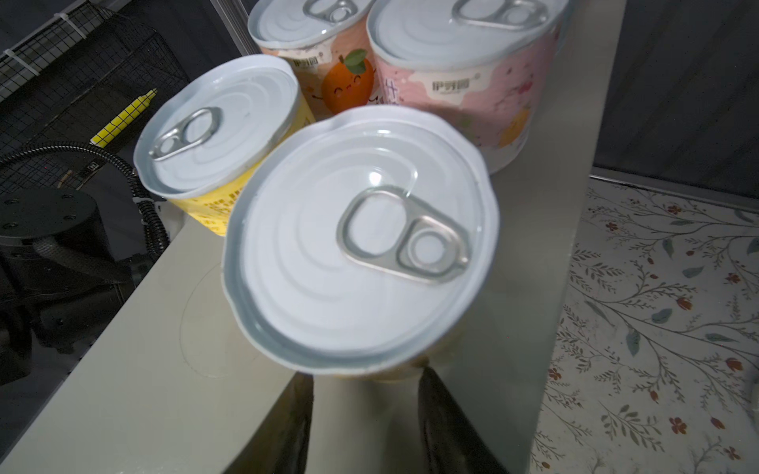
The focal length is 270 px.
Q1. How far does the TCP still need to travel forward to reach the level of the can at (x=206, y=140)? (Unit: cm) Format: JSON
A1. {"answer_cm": 5.2}

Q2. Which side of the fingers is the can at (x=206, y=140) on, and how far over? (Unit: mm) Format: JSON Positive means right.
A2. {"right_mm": -63}

